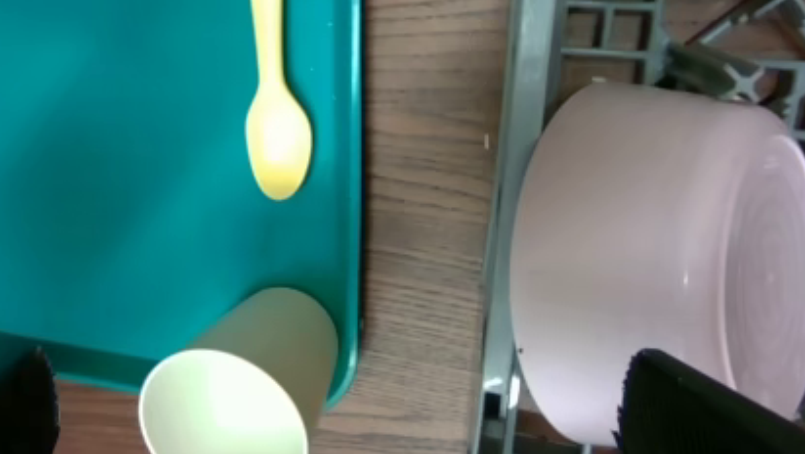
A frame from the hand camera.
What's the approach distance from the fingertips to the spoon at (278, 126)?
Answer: 21.0 cm
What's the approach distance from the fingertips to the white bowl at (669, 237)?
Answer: 5.9 cm
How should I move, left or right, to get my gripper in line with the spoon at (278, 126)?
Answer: left
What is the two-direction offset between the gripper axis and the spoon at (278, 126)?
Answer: left by 2.9 cm, down by 4.5 cm
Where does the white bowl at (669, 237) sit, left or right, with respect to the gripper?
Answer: right
